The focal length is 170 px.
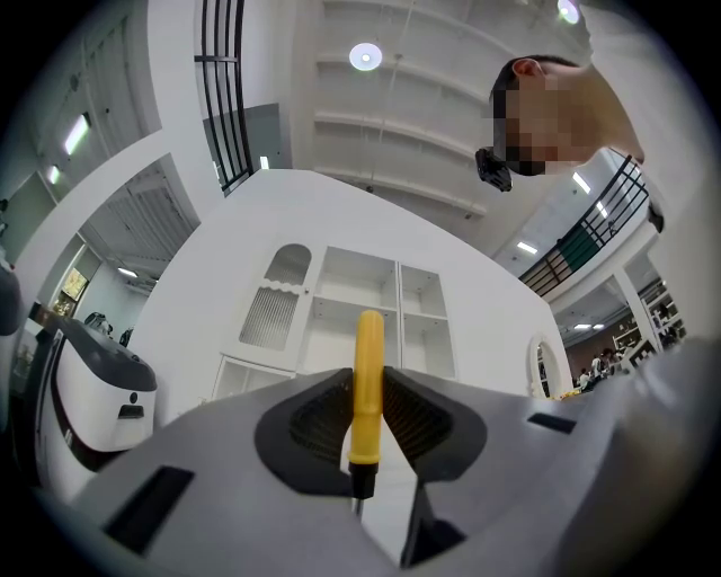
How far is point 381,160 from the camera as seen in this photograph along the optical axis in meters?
3.970

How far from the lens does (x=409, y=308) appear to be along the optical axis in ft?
3.608

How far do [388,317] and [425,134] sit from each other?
4.873 meters

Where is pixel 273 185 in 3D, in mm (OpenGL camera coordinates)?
(-1082, 1228, -1722)

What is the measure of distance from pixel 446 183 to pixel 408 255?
4533mm

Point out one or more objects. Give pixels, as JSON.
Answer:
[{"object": "yellow handle", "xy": [368, 379]}]

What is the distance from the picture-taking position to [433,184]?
14.286ft

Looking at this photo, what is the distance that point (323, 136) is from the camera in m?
3.502

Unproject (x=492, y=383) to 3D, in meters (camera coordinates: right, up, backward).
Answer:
(0.868, -0.647, -0.887)

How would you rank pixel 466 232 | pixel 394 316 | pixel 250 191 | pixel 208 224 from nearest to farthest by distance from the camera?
pixel 394 316, pixel 208 224, pixel 250 191, pixel 466 232

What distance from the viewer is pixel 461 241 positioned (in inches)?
67.75

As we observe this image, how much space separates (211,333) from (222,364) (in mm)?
457

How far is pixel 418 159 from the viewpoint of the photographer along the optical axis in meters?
3.834

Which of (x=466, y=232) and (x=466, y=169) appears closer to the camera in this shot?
(x=466, y=169)

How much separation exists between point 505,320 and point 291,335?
63.77 inches

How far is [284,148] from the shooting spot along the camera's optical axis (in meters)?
2.657

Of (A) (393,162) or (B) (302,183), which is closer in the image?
(B) (302,183)

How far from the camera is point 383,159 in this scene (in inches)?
154.96
